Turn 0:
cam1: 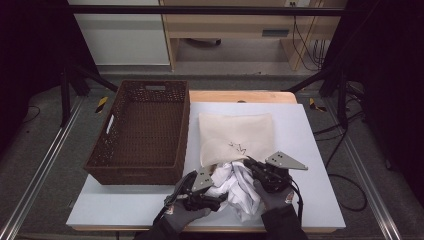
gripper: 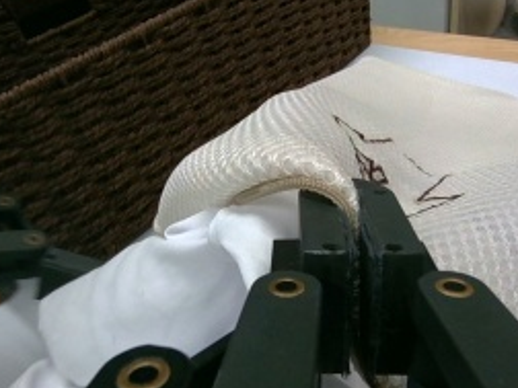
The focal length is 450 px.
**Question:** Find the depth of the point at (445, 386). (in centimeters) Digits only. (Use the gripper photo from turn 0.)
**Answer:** 6

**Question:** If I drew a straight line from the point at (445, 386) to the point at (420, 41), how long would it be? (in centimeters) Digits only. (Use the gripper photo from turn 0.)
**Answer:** 46

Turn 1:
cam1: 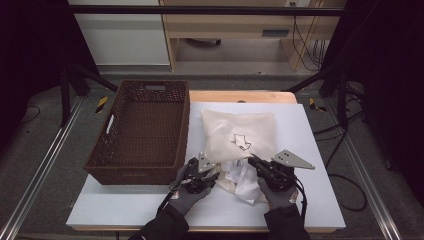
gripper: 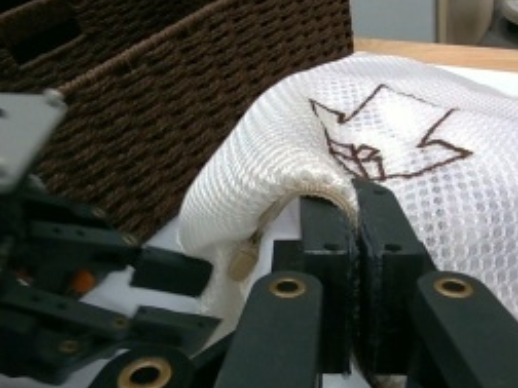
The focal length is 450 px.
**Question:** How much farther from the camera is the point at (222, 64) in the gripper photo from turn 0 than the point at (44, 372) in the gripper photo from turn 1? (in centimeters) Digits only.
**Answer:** 13

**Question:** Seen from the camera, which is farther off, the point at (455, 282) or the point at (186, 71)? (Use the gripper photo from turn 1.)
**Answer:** point at (186, 71)

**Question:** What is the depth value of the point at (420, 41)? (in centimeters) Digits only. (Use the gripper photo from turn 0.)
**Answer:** 46

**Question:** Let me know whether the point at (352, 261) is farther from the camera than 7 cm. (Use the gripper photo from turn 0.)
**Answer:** Yes.

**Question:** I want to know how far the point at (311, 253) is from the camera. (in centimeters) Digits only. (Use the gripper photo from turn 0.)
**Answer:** 8

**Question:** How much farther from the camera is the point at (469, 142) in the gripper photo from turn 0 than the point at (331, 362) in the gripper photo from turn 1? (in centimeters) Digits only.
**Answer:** 20

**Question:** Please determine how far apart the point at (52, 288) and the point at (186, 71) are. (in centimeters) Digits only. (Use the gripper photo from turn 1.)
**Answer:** 17

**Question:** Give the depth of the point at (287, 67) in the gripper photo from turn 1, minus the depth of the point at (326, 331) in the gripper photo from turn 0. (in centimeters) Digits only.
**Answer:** 31

